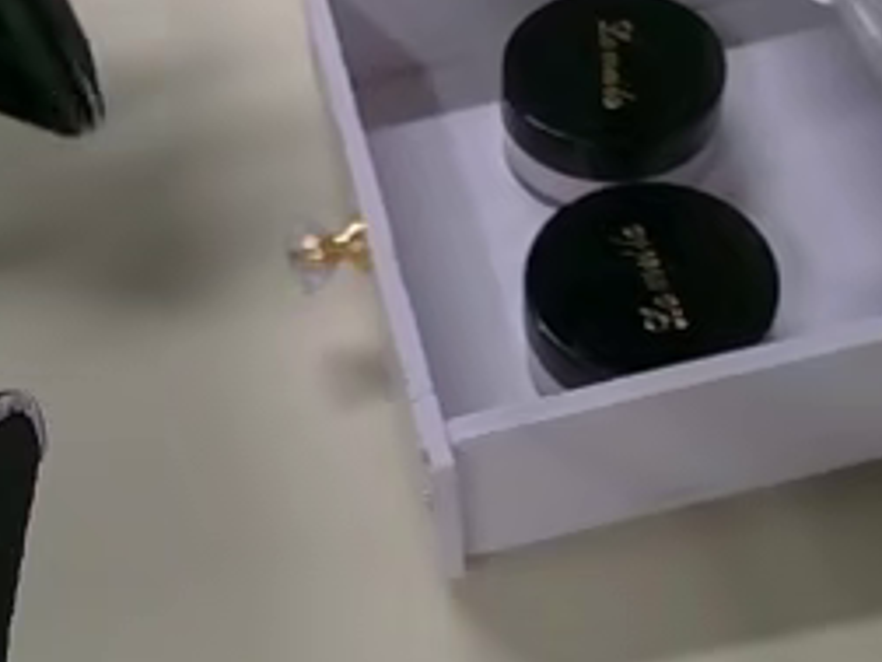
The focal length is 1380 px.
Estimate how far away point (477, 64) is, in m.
0.351
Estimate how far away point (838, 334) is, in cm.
25.5
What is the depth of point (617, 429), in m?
0.258
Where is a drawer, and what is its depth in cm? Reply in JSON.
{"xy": [554, 474], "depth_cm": 26.7}
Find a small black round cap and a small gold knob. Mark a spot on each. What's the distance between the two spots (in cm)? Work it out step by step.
Small black round cap: at (649, 274), depth ≈ 28.7 cm
Small gold knob: at (323, 250), depth ≈ 31.0 cm
Offset in the image plane ≈ 6.9 cm
Depth offset = 31.0 - 28.7 = 2.3 cm
Total distance = sqrt(offset in the image plane^2 + depth offset^2) = sqrt(6.9^2 + 2.3^2) = 7.3 cm
